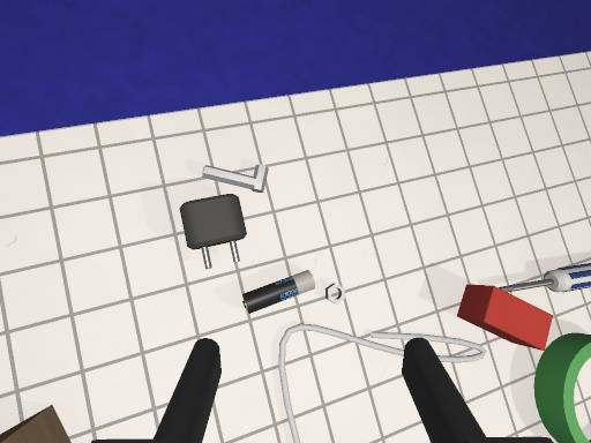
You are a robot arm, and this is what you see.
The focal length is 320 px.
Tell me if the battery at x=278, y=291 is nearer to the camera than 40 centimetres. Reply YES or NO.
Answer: YES
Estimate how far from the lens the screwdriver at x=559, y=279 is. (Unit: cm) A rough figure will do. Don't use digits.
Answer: Twenty-six centimetres
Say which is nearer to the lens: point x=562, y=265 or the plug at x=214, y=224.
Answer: The plug at x=214, y=224
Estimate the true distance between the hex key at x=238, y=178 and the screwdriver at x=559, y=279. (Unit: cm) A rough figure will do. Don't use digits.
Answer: Twenty-seven centimetres
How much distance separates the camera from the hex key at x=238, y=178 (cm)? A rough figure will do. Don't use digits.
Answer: Twenty-three centimetres
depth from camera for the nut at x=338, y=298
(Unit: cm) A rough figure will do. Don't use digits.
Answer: Twenty-four centimetres
